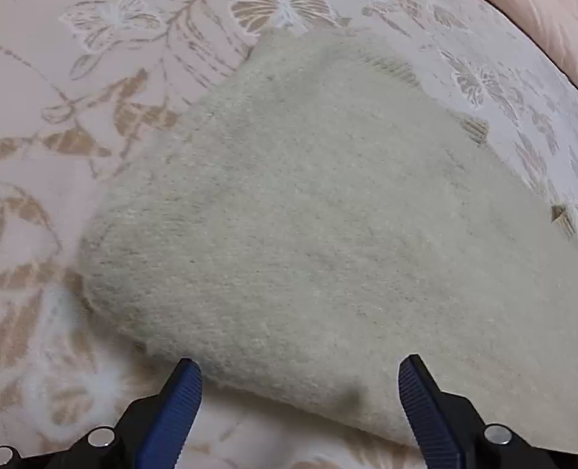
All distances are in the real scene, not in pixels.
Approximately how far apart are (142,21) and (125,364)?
0.21 m

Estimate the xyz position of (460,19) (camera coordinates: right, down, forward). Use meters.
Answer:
(0.280, -0.367, 0.505)

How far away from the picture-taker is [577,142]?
1.840 ft

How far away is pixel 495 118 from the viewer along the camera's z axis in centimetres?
37.4

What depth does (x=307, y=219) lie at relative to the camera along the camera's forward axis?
6.52 inches

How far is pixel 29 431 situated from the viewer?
104 millimetres

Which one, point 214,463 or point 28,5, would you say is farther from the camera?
point 28,5

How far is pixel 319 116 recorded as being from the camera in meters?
0.20

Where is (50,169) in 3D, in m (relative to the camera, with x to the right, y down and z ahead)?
(-0.108, -0.032, 0.144)

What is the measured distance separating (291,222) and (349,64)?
141 millimetres

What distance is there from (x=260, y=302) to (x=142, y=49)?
169 millimetres

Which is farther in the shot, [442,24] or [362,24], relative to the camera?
[442,24]

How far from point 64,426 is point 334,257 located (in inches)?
5.29

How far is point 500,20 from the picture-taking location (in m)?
0.69

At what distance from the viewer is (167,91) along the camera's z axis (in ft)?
0.62

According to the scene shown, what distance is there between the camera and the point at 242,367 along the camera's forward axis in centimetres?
12.9

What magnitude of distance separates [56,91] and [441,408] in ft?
0.71

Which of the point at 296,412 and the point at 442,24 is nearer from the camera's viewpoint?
the point at 296,412

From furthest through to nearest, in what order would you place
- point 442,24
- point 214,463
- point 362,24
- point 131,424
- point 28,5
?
1. point 442,24
2. point 362,24
3. point 28,5
4. point 214,463
5. point 131,424

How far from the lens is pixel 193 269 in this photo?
132mm

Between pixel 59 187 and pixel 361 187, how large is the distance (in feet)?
0.48

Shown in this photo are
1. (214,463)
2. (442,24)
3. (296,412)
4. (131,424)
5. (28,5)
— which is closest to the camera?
(131,424)

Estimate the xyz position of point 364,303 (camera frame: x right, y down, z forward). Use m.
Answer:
(0.034, 0.031, 0.162)
